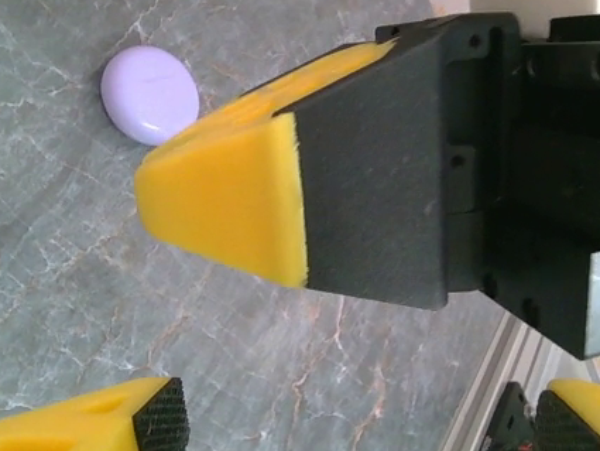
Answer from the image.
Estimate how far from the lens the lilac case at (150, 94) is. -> 10.6 inches
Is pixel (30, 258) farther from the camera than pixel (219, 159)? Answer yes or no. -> Yes
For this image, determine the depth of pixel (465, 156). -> 4.7 inches
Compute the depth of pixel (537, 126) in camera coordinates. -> 4.5 inches
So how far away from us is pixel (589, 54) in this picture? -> 4.0 inches
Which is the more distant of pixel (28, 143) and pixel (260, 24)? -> Pixel (260, 24)
